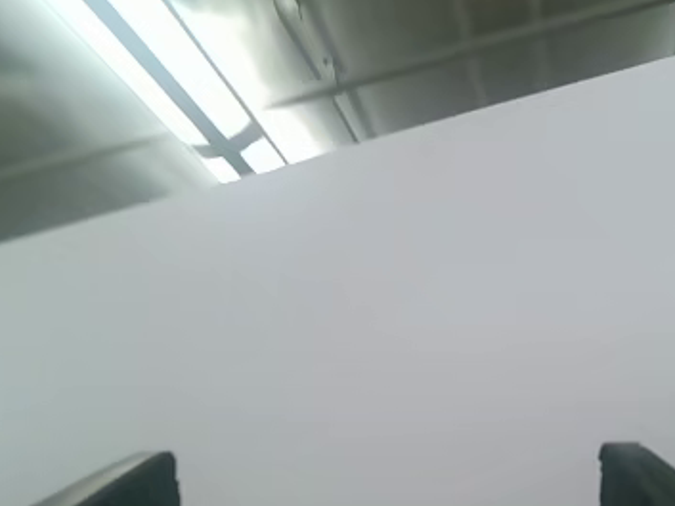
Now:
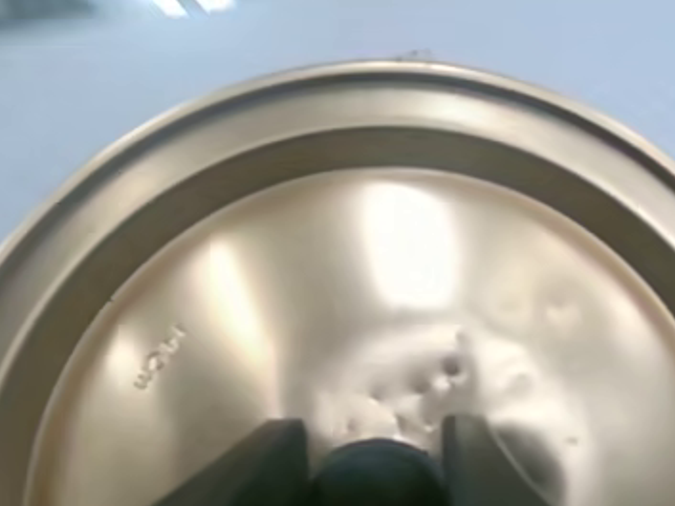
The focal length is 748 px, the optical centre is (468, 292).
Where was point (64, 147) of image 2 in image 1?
[261, 230]
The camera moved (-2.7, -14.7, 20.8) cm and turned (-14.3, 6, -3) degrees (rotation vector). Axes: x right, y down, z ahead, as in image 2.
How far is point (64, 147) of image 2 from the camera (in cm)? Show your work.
Match in image 1: (261, 230)
Lens distortion: small
With the camera's turn undone = (261, 230) rotated by (14.3, -6, 3) degrees = (168, 13)
Shift in y = 13 − 147 = -134 px
Pixels from centre = 13 − 292 = -279 px
Depth = (focal length × move down − pixels from centre × move ahead) / shift = (748 × (-14.7) − (-279) × 20.8) / (-134) = (-10995.6 − (-5803.2)) / (-134) = -5192.4 / (-134) = 38.7 cm
